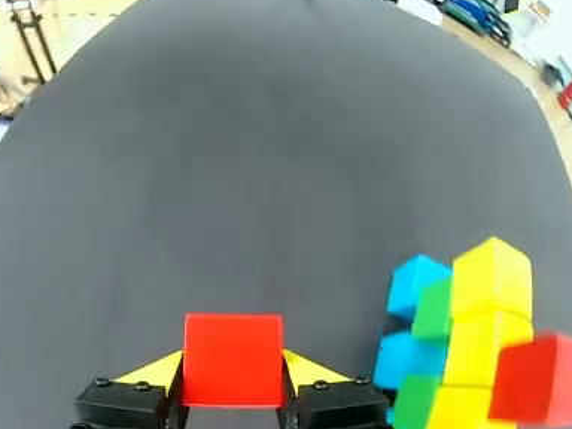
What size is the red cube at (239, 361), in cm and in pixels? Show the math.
True size ≈ 3.2 cm
Edges: (183, 361), (282, 361)
Size in the image = 282 - 183 = 99 px
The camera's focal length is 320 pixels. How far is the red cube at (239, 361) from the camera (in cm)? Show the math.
Depth = focal length · true size / size in the image = 320 · 3.2 / 99 = 10.3 cm
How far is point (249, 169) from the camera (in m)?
0.207
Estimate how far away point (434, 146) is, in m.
0.238
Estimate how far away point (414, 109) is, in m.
0.255
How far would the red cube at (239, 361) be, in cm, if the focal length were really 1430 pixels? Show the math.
Depth = focal length · true size / size in the image = 1430 · 3.2 / 99 = 46.2 cm
